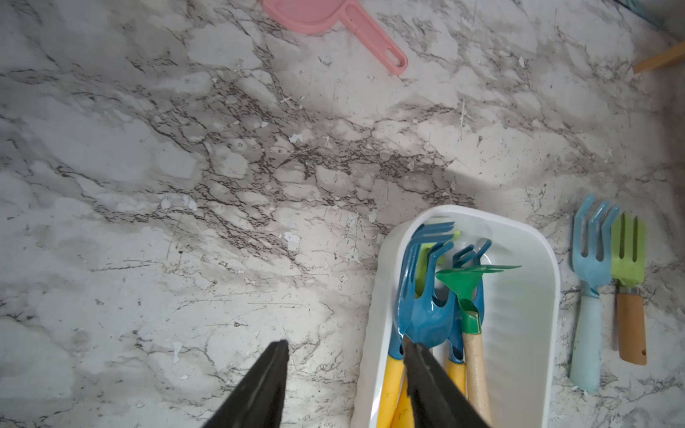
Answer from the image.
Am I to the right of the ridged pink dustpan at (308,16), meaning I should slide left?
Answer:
yes
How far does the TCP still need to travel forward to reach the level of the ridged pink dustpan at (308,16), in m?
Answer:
0.217 m
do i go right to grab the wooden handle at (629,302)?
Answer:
yes
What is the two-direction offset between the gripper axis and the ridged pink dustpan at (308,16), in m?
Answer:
left: 0.035 m, then up: 0.144 m
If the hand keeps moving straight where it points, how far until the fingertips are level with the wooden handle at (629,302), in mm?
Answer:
166 mm
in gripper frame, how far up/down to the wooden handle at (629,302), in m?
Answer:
down: 0.142 m
